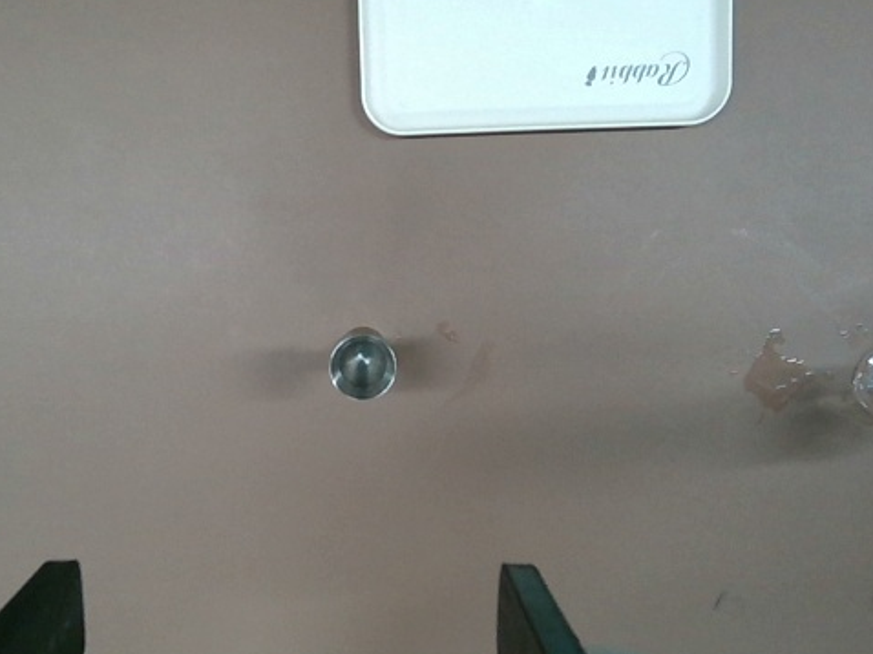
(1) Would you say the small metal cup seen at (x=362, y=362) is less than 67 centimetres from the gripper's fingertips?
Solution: yes
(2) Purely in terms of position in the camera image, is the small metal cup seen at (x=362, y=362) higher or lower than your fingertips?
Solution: higher
